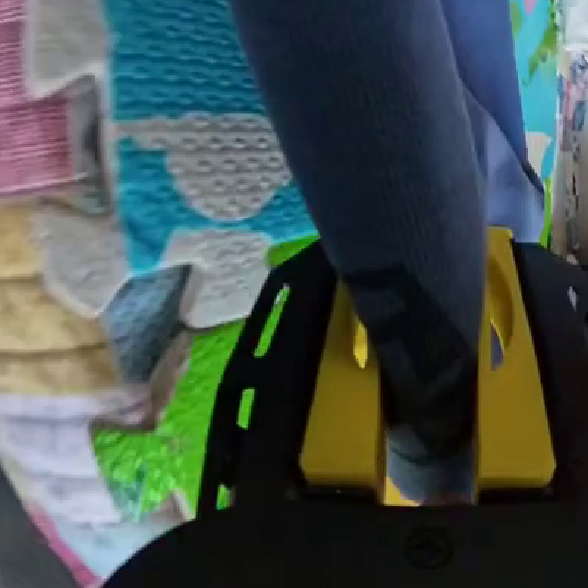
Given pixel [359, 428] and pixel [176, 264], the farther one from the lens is pixel [176, 264].
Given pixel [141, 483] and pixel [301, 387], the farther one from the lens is pixel [141, 483].
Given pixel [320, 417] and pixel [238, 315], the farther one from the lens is pixel [238, 315].
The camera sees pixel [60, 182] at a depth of 13.2 cm.
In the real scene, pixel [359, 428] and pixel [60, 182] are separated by 12.5 cm, point to point.
